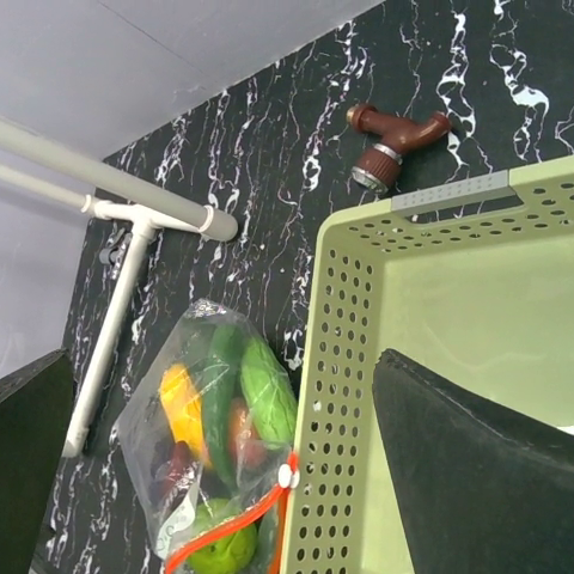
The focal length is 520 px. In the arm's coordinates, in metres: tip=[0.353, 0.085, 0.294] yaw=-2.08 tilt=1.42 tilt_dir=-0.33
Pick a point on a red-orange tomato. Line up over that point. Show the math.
Red-orange tomato: at (248, 451)
Spot straight below the gripper: (565, 454)
Error right in the picture ≈ -0.223 m
Error up in the picture ≈ 0.026 m
Picture right, in the arm's axes = (cos(yaw), sin(yaw)) = (cos(-2.08), sin(-2.08)) = (-0.487, -0.873)
Picture up, in the arm's axes = (-sin(yaw), cos(yaw)) = (0.873, -0.487)
Move = error right × picture right + error up × picture up = -0.223 × (-0.487, -0.873) + 0.026 × (0.873, -0.487) = (0.131, 0.182) m
Goal = tip + move = (0.353, 0.085) + (0.131, 0.182) = (0.484, 0.267) m
Length of the move = √(0.131² + 0.182²) = 0.224 m
Lined up before moving (within 0.02 m)? 0.224 ≥ 0.02, so no
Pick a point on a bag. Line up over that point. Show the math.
Bag: at (205, 425)
Spot straight below the gripper: (565, 454)
Error right in the picture ≈ -0.259 m
Error up in the picture ≈ 0.052 m
Picture right, in the arm's axes = (cos(yaw), sin(yaw)) = (cos(-2.08), sin(-2.08)) = (-0.487, -0.873)
Picture up, in the arm's axes = (-sin(yaw), cos(yaw)) = (0.873, -0.487)
Move = error right × picture right + error up × picture up = -0.259 × (-0.487, -0.873) + 0.052 × (0.873, -0.487) = (0.172, 0.201) m
Goal = tip + move = (0.353, 0.085) + (0.172, 0.201) = (0.525, 0.286) m
Length of the move = √(0.172² + 0.201²) = 0.265 m
Lined up before moving (within 0.02 m)? 0.265 ≥ 0.02, so no
